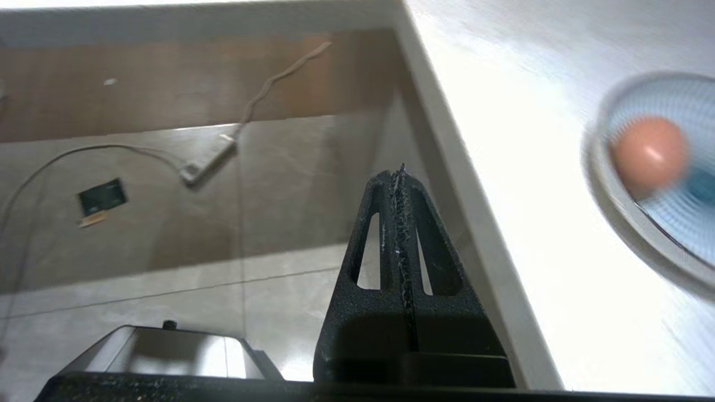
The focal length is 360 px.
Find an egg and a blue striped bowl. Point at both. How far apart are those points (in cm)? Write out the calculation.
Egg: at (648, 155), depth ≈ 25.1 cm
Blue striped bowl: at (679, 225), depth ≈ 24.1 cm
Offset in the image plane ≈ 5.0 cm
Depth offset = 25.1 - 24.1 = 1.0 cm
Distance = √(offset in the image plane² + depth offset²) = √(5.0² + 1.0²) = 5.1 cm
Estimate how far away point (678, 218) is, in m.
0.243
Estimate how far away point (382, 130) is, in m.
0.573
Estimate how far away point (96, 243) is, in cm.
106.1
